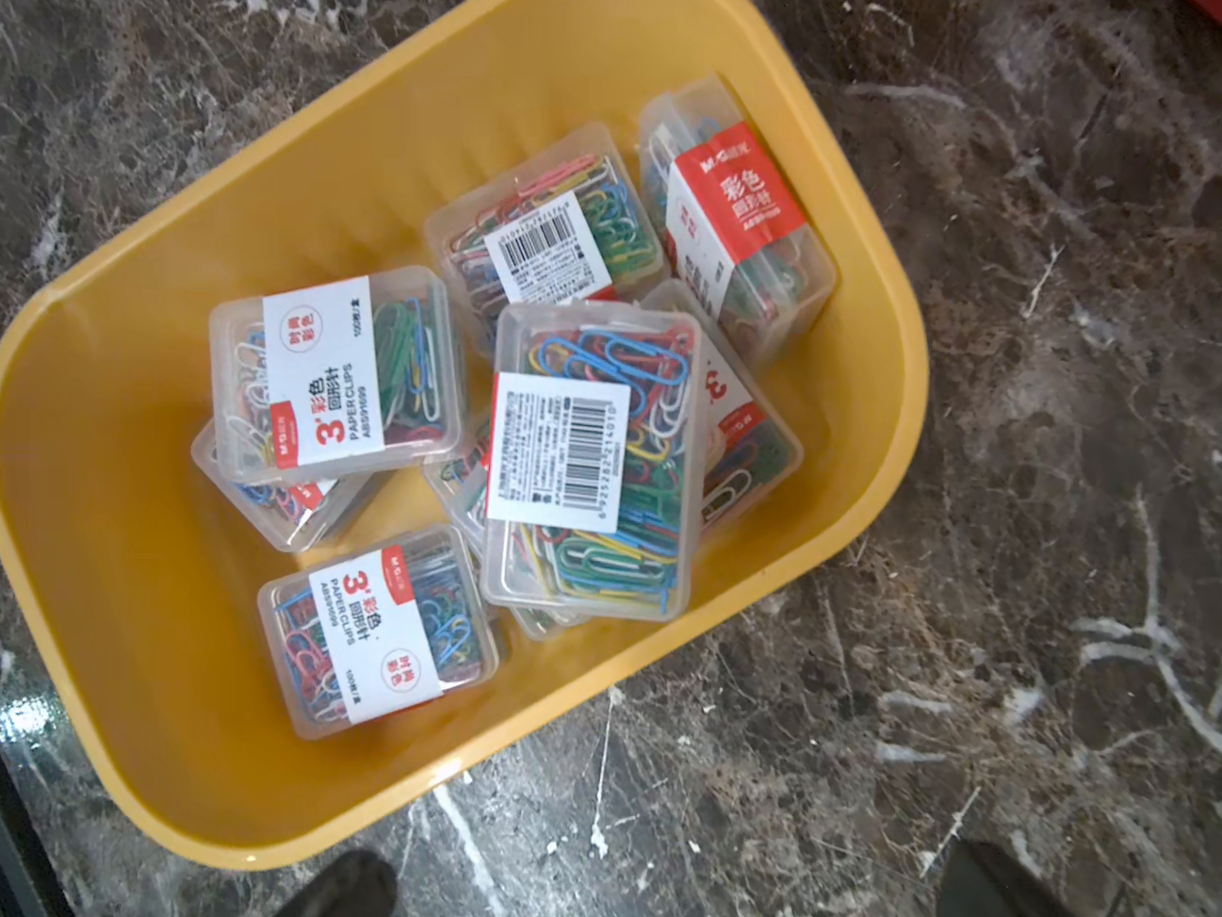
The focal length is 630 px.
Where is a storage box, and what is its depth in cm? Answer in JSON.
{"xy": [139, 575], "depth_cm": 19.7}
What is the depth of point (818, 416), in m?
0.213
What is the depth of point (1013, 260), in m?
0.217
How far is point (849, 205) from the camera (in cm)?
15.8
